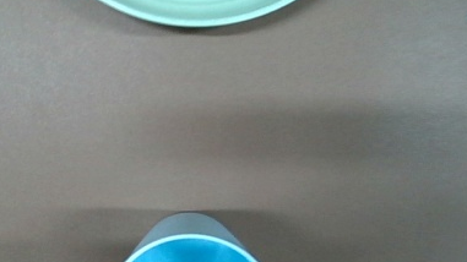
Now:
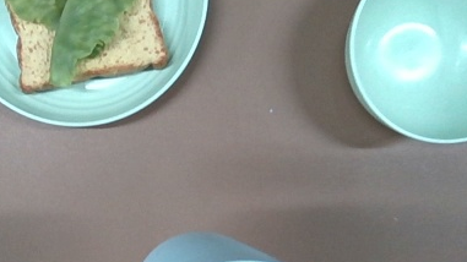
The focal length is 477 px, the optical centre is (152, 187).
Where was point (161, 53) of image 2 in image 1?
out of view
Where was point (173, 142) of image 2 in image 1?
[320, 60]
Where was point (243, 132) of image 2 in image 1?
[424, 49]
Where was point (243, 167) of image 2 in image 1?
[418, 100]
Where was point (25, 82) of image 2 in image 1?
out of view
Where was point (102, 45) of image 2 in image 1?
out of view
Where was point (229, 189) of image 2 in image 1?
[395, 131]
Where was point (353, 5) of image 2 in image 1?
out of view
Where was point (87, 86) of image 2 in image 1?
out of view
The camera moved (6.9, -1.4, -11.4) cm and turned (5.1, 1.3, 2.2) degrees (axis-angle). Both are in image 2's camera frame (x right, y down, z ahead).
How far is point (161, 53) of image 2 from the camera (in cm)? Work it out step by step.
Match in image 1: out of view, so can't triangulate
Estimated depth ≈ 35.6 cm
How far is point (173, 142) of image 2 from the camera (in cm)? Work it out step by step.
Match in image 1: (320, 60)
Lens distortion: small
Corrected for the turn = (320, 60) rotated by (-5.1, -1.3, -2.2) degrees = (301, 99)
Shift in x = 301 - 173 = 128 px
Pixels from centre = 301 - 152 = 149 px
Depth = (focal length * move right - pixels from centre * move ahead) / shift = (477 * 6.9 - 149 * (-11.4)) / 128 = (3291.3 - (-1698.6)) / 128 = 4989.9 / 128 = 39.0 cm
